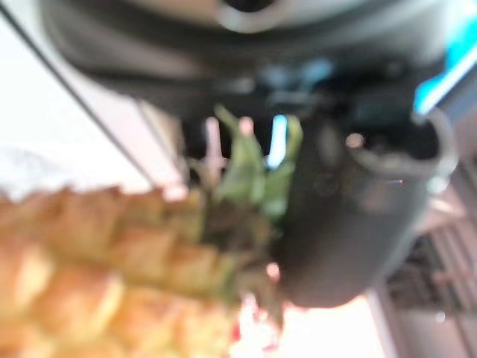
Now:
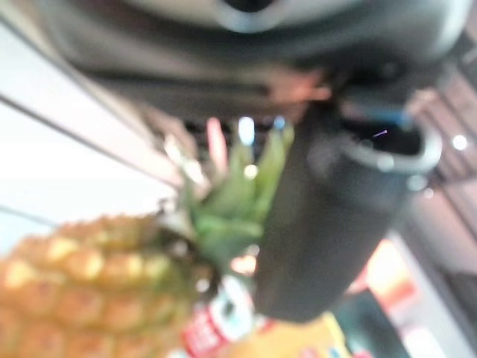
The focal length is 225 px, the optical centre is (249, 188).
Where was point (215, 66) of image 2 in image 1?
on the gripper
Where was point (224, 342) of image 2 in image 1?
out of view
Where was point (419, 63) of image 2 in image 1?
on the gripper
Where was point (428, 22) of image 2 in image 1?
on the gripper
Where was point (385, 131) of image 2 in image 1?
on the gripper
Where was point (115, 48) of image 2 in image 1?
on the gripper
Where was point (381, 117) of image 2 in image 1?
on the gripper
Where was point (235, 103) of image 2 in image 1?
on the gripper
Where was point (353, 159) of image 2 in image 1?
on the gripper
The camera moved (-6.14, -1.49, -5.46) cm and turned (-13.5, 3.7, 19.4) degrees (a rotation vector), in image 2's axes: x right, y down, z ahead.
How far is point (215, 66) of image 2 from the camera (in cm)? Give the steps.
In image 1: it moves with the camera, so can't triangulate
Estimated depth: about 4.6 cm
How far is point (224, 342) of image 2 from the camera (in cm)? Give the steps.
In image 1: out of view, so can't triangulate
Estimated depth: about 24.7 cm
